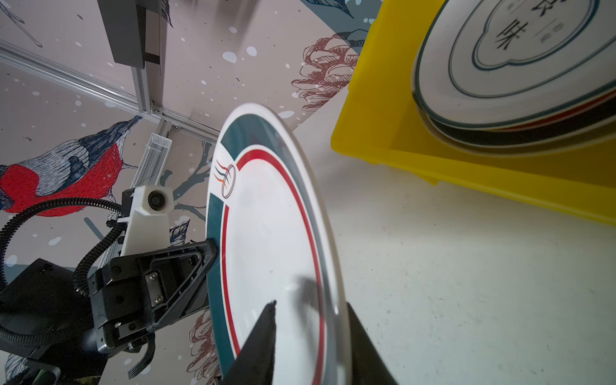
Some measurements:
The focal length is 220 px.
lens-to-spot at [497, 262] distance: 19.1 centimetres.
the spot at [377, 236] or the spot at [465, 74] in front: The spot at [465, 74].
more remote of the spot at [52, 134] and the spot at [120, 335]: The spot at [52, 134].
depth reading for the spot at [461, 39]: 20.7 centimetres.
the spot at [246, 240] range from camera: 16.9 centimetres.
Distance (the spot at [52, 134], the spot at [465, 74]): 93.0 centimetres.
